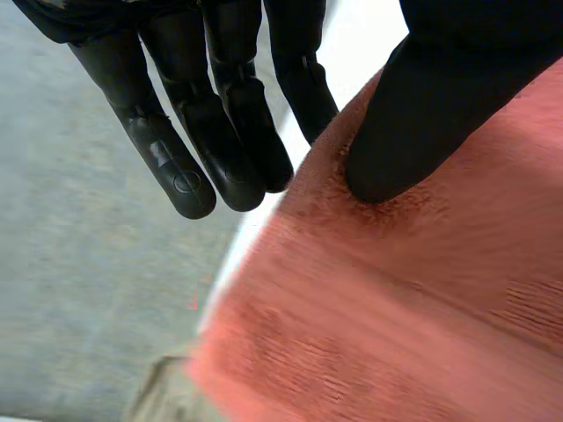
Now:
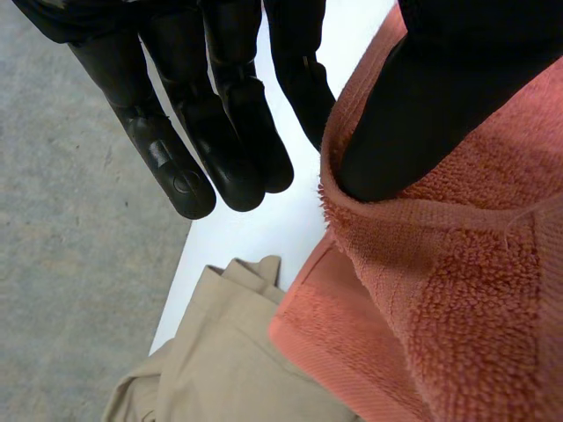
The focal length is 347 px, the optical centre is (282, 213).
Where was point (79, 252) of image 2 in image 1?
[135, 227]
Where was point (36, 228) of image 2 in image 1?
[98, 198]
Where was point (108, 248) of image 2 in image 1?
[163, 226]
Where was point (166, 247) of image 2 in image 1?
[219, 232]
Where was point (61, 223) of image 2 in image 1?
[121, 196]
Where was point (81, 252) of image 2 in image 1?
[137, 227]
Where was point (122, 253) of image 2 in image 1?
[176, 233]
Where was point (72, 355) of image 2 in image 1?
[119, 329]
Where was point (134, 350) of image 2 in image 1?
[178, 333]
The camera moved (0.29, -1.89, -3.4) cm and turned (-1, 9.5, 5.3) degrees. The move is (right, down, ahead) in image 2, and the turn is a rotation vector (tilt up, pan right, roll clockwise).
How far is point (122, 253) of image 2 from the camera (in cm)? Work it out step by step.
Same point in image 1: (176, 233)
Lens distortion: small
Without the rotation = (176, 233) rotated by (1, -9.5, -5.3) degrees = (112, 241)
Disparity in y = 241 - 253 = -12 px
Pixels from centre = 241 - 213 = 28 px
Depth = (focal length * move down - pixels from centre * move ahead) / disparity = (347 * (-1.89) - 28 * (-3.4)) / (-12) = (-655.83 - (-95.2)) / (-12) = -560.63 / (-12) = 46.7 cm
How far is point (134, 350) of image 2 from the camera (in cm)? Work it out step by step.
Same point in image 1: (178, 333)
Lens distortion: small
Without the rotation = (178, 333) rotated by (1, -9.5, -5.3) degrees = (125, 346)
Disparity in x = 125 - 134 = -9 px, too small to triangulate
Depth ~ 49.6 cm
